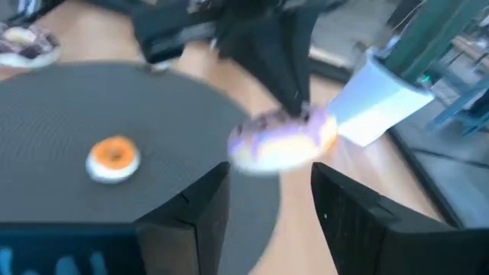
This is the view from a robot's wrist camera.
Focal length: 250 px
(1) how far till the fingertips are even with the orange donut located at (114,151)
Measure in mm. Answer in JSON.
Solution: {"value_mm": 139}
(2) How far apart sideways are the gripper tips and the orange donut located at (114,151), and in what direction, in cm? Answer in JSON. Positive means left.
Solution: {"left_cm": 15}
